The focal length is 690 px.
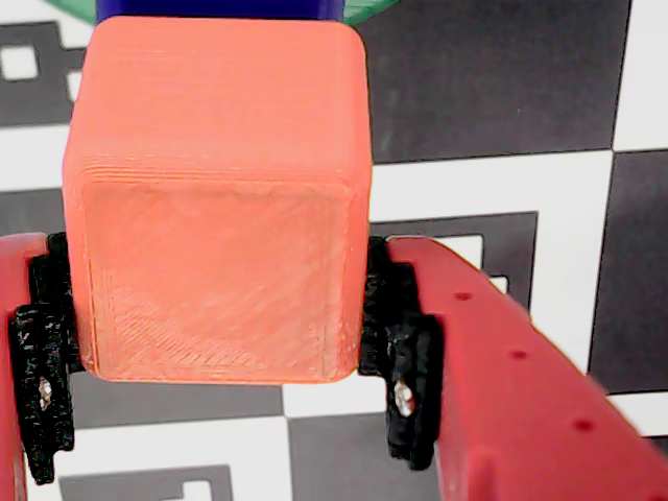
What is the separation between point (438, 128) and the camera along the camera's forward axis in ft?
0.452

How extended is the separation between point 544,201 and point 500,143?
0.020m

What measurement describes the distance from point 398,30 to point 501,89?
2.4 centimetres

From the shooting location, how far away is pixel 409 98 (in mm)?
134

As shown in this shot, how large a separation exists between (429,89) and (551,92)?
25 millimetres

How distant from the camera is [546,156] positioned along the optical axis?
0.143m

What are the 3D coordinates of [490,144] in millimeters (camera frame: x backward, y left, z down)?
(-140, -27, -21)

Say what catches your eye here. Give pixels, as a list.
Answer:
- green circle (367,12)
- blue cube (214,9)
- orange cube (220,199)

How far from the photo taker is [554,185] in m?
0.148

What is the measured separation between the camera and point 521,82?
0.134 metres

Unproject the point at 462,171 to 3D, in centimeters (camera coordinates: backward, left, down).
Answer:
(-14.5, -2.2, -1.6)

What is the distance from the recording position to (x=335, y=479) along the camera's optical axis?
7.71 inches

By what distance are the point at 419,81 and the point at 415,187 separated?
2.4 cm

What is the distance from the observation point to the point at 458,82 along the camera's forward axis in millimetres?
133

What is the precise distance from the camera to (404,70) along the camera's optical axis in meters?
0.131
